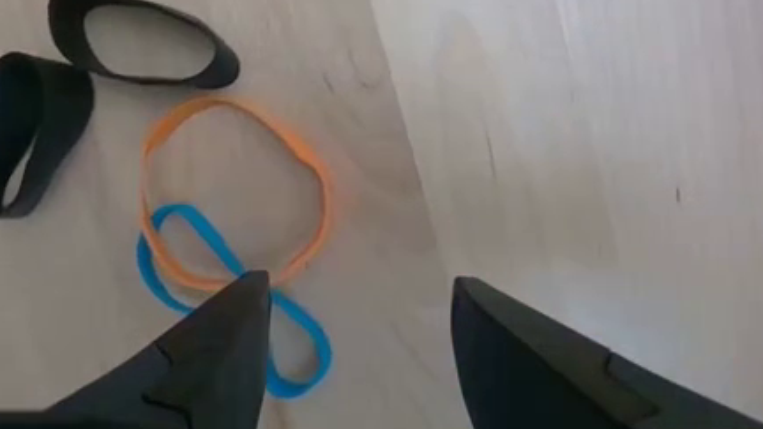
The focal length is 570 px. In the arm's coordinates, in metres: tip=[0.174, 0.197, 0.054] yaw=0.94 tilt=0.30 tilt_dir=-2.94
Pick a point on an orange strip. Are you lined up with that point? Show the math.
Orange strip: pixel (189, 108)
Spot straight below the gripper: (395, 227)
Error right in the image ≈ -0.063 m
Error up in the image ≈ 0.034 m
Image right, in the arm's axes = (cos(yaw), sin(yaw)) = (cos(0.94), sin(0.94)) = (0.590, 0.808)
Image up, in the arm's axes = (-sin(yaw), cos(yaw)) = (-0.808, 0.590)
Move = error right × image right + error up × image up = -0.063 × (0.590, 0.808) + 0.034 × (-0.808, 0.590) = (-0.065, -0.031) m
New position = tip + move = (0.174, 0.197) + (-0.065, -0.031) = (0.109, 0.166) m
Length of the move = √((-0.065)² + (-0.031)²) = 0.072 m
Lined up (within 0.02 m)? 0.072 ≥ 0.02, so no
